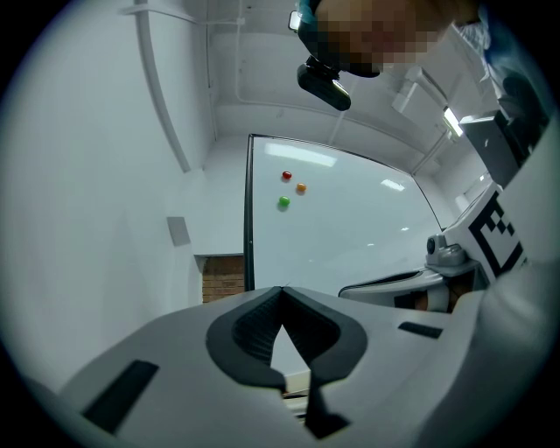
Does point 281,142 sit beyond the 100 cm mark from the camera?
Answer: no
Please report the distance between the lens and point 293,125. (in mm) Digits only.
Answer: 1620
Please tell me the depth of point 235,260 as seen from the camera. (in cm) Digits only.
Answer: 106.0
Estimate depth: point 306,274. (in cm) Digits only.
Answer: 27.0
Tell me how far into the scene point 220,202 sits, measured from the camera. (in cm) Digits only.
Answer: 112.1
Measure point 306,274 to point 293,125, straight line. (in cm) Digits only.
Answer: 203.2
